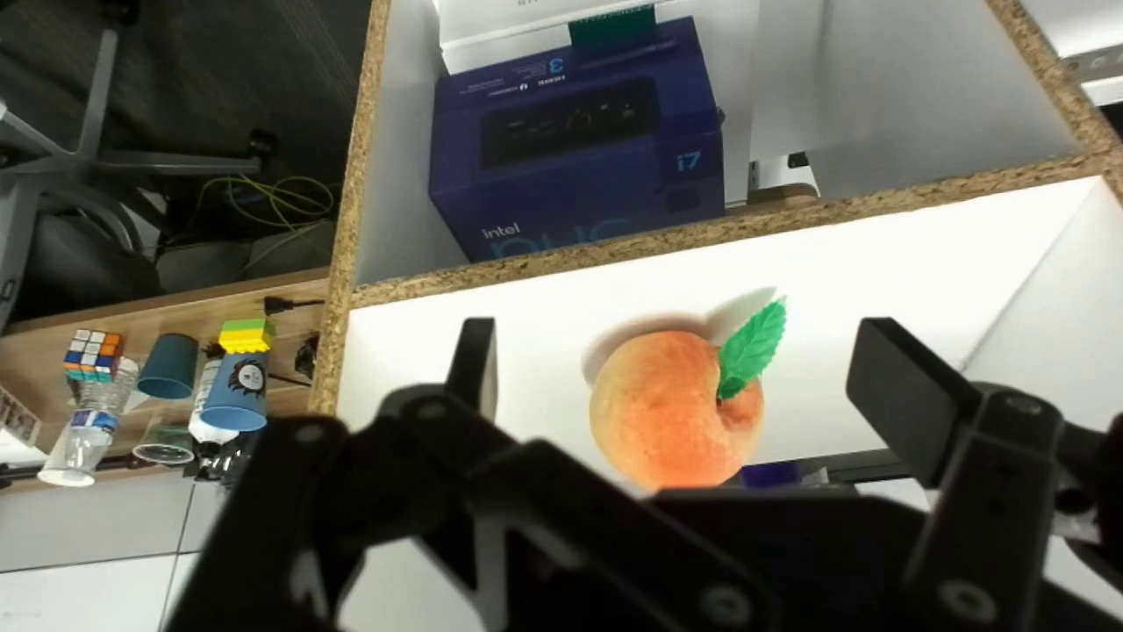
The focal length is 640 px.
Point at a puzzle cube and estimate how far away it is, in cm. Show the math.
Position in the image: (91, 361)
Opposite edges: (89, 380), (96, 331)
Apparent span = √((96 − 89)² + (380 − 331)²) = 49 px
Actual span ≈ 7.2 cm
Distance from the camera = focal length × actual span ÷ apparent span = 640 × 7.2 ÷ 49 = 94.0 cm
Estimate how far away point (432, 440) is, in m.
0.105
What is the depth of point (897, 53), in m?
0.335
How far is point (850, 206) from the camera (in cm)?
21.7
